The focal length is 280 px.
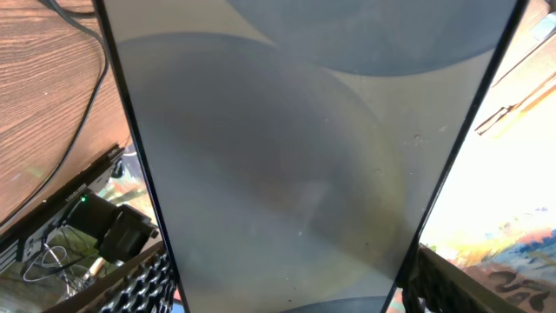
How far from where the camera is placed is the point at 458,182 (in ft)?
3.62

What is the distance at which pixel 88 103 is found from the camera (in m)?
0.38

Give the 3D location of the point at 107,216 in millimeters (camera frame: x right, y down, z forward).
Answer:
(-285, 98, 466)

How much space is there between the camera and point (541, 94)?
0.90 meters

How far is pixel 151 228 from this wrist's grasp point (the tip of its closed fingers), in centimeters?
43.1

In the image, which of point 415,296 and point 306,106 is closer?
point 306,106

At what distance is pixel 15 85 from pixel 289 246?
30.7 cm

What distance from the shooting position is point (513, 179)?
1.10 meters

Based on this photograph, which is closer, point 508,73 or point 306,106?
point 306,106

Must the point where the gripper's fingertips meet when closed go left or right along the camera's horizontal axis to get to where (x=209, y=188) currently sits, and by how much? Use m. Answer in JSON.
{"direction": "left", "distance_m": 0.016}

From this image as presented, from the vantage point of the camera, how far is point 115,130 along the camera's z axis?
53.4 centimetres

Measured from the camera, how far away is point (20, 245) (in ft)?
1.28

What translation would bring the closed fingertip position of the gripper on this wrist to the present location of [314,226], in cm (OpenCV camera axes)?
(1.1, -1.5, -1.8)

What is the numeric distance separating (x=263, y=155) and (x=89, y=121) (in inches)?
17.78

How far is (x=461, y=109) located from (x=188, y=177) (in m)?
0.07

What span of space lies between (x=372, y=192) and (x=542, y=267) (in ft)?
6.21

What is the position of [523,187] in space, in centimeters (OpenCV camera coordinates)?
(98.1, 12.2, 112.1)

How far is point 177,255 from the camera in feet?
0.28

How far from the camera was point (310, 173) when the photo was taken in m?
0.07

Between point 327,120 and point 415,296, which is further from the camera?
point 415,296

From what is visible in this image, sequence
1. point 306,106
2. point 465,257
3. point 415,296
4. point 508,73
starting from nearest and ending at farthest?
point 306,106, point 415,296, point 508,73, point 465,257

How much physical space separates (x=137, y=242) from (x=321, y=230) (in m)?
0.46

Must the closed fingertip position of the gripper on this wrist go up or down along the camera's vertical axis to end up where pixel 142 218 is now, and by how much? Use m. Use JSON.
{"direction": "down", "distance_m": 0.068}

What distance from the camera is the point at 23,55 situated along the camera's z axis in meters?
0.24

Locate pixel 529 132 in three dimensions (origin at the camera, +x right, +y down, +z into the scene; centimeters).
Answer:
(88.0, -8.6, 98.1)

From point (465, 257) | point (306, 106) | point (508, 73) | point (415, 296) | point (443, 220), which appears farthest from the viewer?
point (465, 257)
